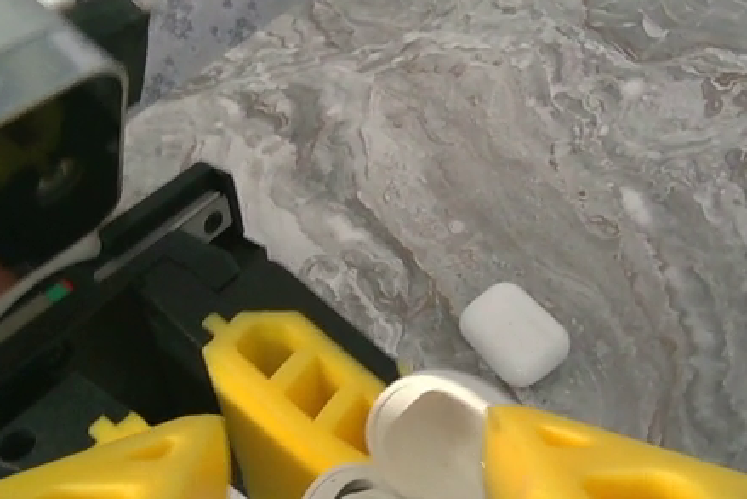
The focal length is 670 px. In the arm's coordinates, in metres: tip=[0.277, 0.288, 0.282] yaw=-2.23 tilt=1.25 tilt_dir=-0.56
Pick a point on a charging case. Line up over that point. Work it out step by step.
Charging case: pixel (426, 423)
Going straight down, the gripper lands at: (380, 479)
Gap right in the picture ≈ 0.009 m
Gap up in the picture ≈ 0.007 m
Picture right, in the arm's axes = (cos(yaw), sin(yaw)) = (cos(-2.23), sin(-2.23)) = (-0.612, -0.790)
Picture up, in the arm's axes = (-sin(yaw), cos(yaw)) = (0.790, -0.612)
Move = gap right · picture right + gap up · picture up = 0.009 · (-0.612, -0.790) + 0.007 · (0.790, -0.612) = (0.000, -0.011) m
Goal = tip + move = (0.277, 0.288) + (0.000, -0.011) = (0.277, 0.277) m
Distance to move = √(0.000² + (-0.011)²) = 0.011 m
Already lined up (within 0.02 m)? 0.011 < 0.02, so yes
